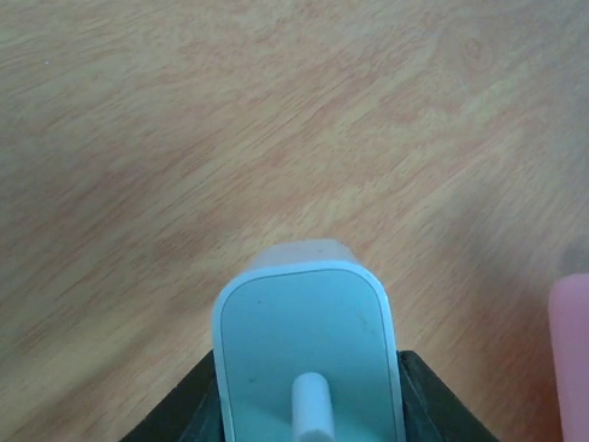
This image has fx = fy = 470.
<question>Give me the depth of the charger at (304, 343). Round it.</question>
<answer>About 0.07 m</answer>
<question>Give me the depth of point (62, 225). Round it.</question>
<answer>About 0.12 m</answer>
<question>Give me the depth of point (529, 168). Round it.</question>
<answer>About 0.23 m</answer>
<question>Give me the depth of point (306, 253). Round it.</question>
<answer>About 0.09 m</answer>
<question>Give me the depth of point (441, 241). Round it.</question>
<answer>About 0.19 m</answer>
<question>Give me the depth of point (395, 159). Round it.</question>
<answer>About 0.18 m</answer>
